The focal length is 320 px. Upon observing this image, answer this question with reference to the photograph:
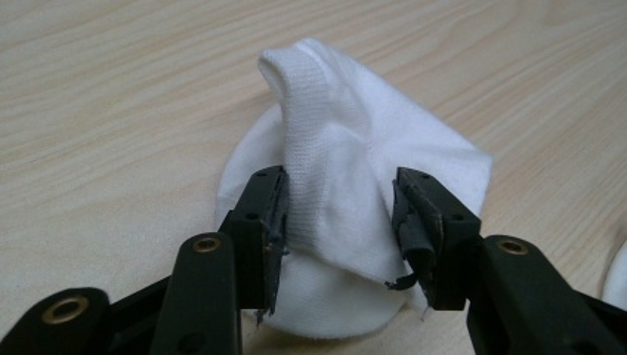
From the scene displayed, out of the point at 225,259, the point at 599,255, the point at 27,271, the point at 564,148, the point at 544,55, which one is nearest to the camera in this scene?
the point at 225,259

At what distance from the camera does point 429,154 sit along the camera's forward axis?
10.6cm

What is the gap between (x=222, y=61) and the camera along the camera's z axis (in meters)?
0.145

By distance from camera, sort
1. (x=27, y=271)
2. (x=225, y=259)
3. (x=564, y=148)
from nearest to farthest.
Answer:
(x=225, y=259)
(x=27, y=271)
(x=564, y=148)

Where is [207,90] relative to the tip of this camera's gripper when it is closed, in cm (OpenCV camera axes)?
(-5.4, -4.4, 2.2)

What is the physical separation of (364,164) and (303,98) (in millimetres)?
27

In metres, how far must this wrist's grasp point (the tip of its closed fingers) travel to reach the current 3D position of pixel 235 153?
0.041

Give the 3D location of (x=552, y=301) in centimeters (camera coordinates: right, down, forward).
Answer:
(3.9, 2.0, 5.2)

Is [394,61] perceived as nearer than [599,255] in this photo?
No

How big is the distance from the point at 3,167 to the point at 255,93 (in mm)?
91

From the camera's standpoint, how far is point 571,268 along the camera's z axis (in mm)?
121

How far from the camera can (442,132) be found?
0.369 feet

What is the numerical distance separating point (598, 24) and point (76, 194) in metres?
0.307

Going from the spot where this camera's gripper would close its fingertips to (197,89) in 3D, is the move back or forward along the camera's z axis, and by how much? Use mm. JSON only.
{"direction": "forward", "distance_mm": 22}

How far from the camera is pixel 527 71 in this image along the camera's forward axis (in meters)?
0.176

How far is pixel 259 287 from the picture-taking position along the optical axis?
0.227 feet

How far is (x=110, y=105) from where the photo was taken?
0.125m

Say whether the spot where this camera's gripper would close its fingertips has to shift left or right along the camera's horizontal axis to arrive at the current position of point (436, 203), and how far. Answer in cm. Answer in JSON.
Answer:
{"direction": "right", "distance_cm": 2.0}

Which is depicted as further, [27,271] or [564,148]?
[564,148]

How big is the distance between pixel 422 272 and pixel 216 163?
0.081m

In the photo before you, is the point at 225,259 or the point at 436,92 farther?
the point at 436,92

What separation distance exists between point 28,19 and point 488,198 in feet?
0.691

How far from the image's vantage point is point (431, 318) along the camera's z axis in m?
0.104

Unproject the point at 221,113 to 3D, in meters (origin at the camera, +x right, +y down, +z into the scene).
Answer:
(-0.038, -0.026, 0.131)

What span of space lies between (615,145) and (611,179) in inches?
0.93

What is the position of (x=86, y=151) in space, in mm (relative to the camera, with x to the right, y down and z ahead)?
(-82, -9, 114)

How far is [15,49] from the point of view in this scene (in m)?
0.131
